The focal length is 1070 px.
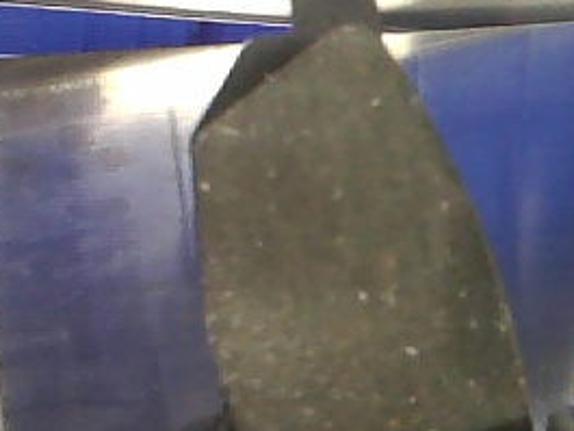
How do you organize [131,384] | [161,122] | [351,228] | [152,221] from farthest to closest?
1. [161,122]
2. [152,221]
3. [131,384]
4. [351,228]

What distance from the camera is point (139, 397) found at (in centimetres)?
44.6

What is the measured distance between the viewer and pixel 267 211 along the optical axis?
113 mm

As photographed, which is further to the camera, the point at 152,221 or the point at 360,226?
the point at 152,221

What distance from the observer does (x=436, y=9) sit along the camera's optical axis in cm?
71.5

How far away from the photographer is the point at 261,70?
0.381ft

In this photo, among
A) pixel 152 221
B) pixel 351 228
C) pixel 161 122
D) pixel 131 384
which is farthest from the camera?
pixel 161 122

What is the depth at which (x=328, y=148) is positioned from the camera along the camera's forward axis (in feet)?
0.37

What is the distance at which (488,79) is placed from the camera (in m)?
0.66

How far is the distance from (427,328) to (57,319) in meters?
0.39

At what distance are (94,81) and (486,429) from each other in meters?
0.53

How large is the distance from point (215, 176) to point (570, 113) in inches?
22.14

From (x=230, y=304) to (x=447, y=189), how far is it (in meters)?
0.03

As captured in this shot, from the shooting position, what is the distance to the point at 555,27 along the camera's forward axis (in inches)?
28.41

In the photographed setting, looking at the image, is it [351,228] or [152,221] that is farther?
[152,221]

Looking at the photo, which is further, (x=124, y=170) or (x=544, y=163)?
(x=544, y=163)

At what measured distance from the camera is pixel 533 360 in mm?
482

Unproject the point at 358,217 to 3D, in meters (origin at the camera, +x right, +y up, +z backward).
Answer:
(0.007, 0.000, -0.112)

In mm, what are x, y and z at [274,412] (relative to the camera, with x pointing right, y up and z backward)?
(-1, -20, -109)

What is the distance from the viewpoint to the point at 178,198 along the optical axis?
1.766 ft

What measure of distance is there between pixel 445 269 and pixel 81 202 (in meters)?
0.44

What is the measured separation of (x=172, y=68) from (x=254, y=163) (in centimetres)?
52.3

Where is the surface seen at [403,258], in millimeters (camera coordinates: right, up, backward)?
(12, -5, -111)
